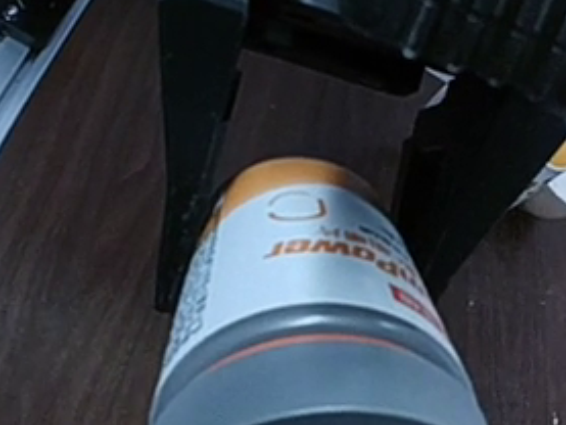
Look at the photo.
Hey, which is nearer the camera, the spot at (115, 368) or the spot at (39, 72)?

the spot at (115, 368)

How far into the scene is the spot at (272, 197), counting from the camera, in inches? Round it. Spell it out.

six inches

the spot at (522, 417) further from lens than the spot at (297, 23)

yes

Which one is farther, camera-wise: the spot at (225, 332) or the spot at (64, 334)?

the spot at (64, 334)

